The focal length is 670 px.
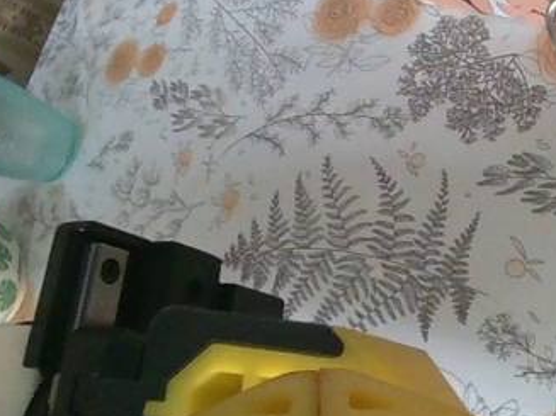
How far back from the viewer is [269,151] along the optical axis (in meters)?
0.390

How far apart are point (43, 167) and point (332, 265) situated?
28.2 cm

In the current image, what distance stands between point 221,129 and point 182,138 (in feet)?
0.121

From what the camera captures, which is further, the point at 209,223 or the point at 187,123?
the point at 187,123

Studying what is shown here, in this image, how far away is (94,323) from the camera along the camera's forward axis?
16.0 centimetres

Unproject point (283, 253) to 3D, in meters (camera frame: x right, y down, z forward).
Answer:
(0.003, 0.024, 0.362)

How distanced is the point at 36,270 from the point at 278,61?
25.6 cm

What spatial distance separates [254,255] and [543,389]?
6.74 inches

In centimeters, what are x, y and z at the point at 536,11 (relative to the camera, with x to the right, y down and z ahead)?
(11.5, -8.7, 28.3)

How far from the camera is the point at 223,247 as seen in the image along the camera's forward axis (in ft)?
1.293

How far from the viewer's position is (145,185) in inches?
18.13

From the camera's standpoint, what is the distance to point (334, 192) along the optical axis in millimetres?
350

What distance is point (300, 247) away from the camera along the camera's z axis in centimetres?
35.5

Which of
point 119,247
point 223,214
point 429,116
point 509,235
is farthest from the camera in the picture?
point 223,214

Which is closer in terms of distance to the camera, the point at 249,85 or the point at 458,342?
the point at 458,342

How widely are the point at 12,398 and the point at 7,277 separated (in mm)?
355

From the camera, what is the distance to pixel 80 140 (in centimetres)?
53.4

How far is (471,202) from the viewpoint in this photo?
0.296 m

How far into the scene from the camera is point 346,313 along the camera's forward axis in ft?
1.067

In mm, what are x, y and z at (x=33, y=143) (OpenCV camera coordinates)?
(-182, -49, 501)

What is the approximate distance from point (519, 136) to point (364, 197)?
84 mm

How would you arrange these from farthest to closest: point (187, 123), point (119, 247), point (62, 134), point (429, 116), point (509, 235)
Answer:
1. point (62, 134)
2. point (187, 123)
3. point (429, 116)
4. point (509, 235)
5. point (119, 247)

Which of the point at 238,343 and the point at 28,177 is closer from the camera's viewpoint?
the point at 238,343
